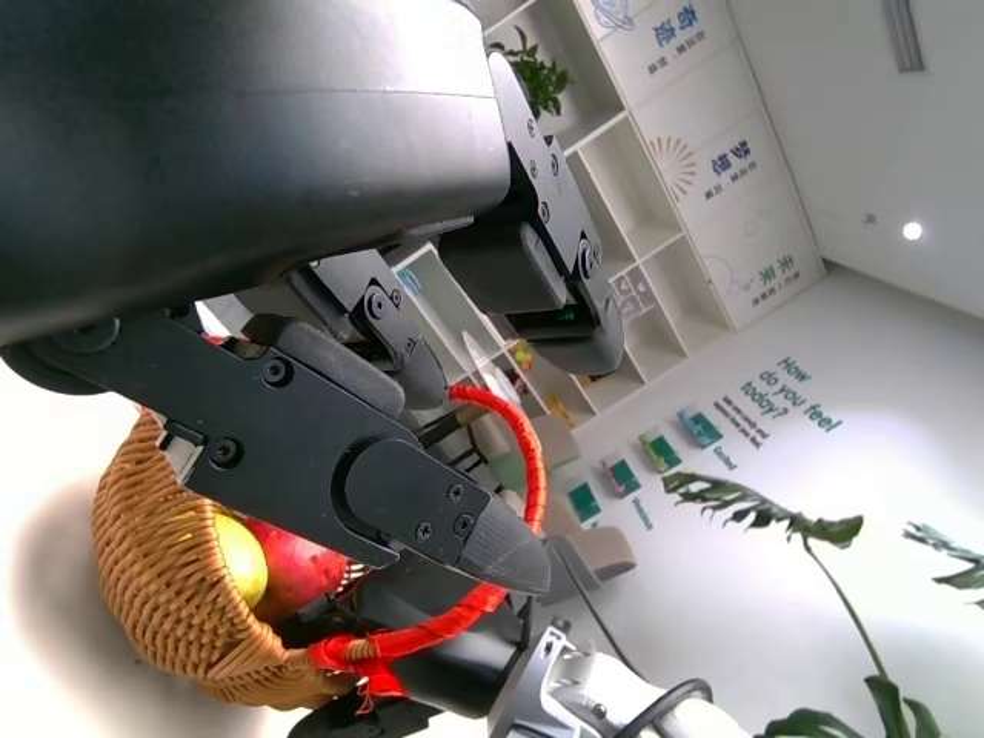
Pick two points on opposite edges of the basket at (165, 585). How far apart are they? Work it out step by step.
Real size ≈ 15.3 cm
Edge pixels: (101, 477), (278, 707)
Size in pixels = √((278 − 101)² + (707 − 477)²) = 290 px
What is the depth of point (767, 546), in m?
2.720
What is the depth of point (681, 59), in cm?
317.6
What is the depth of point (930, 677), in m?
2.048
